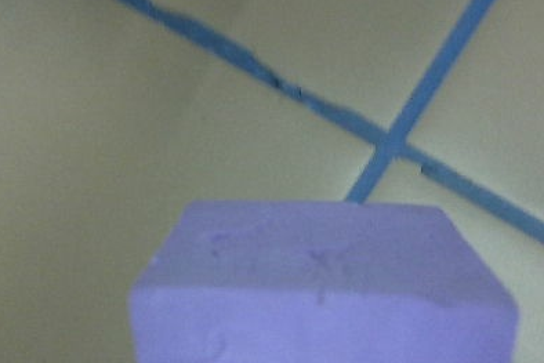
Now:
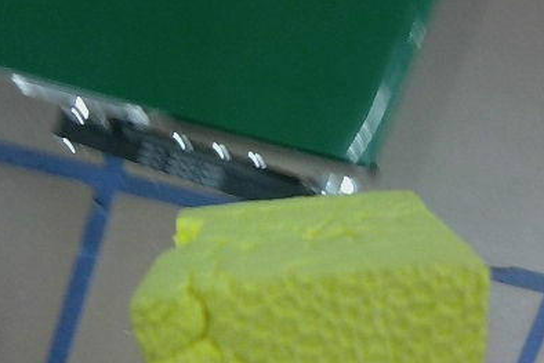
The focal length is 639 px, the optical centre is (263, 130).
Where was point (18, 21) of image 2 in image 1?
out of view
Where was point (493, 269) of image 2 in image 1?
[325, 102]
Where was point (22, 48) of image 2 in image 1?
out of view
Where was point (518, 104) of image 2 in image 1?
out of view
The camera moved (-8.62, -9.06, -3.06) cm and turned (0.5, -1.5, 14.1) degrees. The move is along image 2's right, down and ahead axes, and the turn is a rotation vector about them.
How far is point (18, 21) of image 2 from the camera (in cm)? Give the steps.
Same point in image 1: out of view, so can't triangulate
Estimated depth ≈ 20.9 cm
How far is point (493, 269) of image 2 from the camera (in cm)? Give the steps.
Same point in image 1: (325, 102)
Lens distortion: small
Without the rotation = (325, 102) rotated by (-0.5, 1.5, -14.1) degrees = (334, 91)
Parallax in y = 91 − 269 = -178 px
Pixels from centre = 91 − 130 = -39 px
Depth = (focal length × move down − pixels from centre × move ahead) / parallax = (639 × (-9.06) − (-39) × (-3.06)) / (-178) = (-5789.34 − 119.34) / (-178) = -5908.68 / (-178) = 33.2 cm
